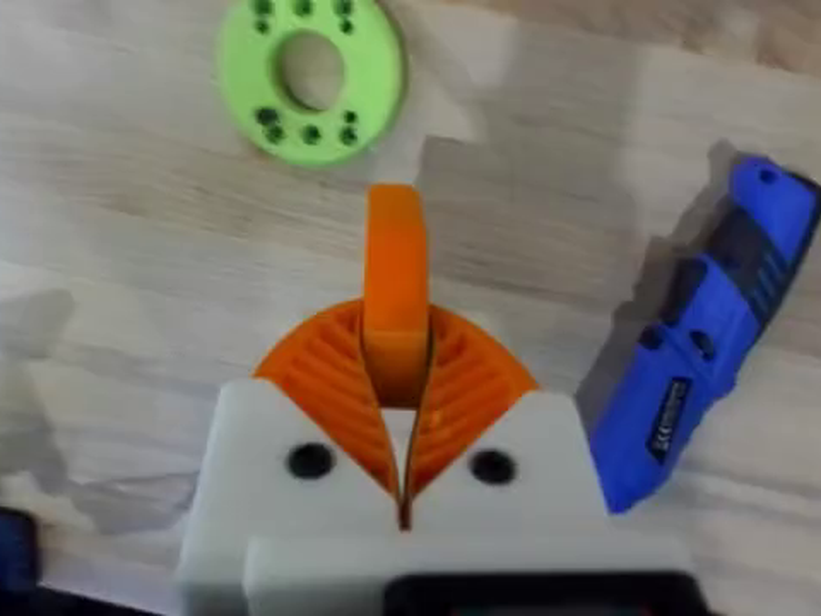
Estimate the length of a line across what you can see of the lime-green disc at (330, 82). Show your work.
Real size ~ 8.9 cm
Edge pixels: (219, 82), (402, 82)
Size in pixels = 402 - 219 = 183 px
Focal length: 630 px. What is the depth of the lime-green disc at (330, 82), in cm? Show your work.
Distance = focal length * real size / size in pixels = 630 * 8.9 / 183 = 30.6 cm
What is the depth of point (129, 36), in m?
0.319
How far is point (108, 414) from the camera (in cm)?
41.4
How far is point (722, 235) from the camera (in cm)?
30.0
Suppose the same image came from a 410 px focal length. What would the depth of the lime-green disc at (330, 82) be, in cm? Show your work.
Distance = focal length * real size / size in pixels = 410 * 8.9 / 183 = 19.9 cm
